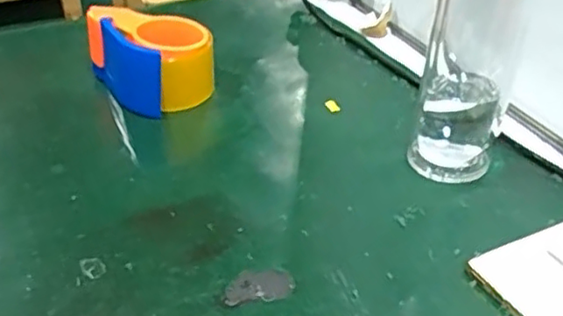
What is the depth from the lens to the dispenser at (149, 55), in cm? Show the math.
Opposite edges: (88, 52), (213, 52)
Real size across the line of sight ≈ 13.5 cm
Size in the image = 213 − 88 = 125 px
Focal length ≈ 640 px
Depth = focal length × real size / size in the image = 640 × 13.5 / 125 = 69.1 cm
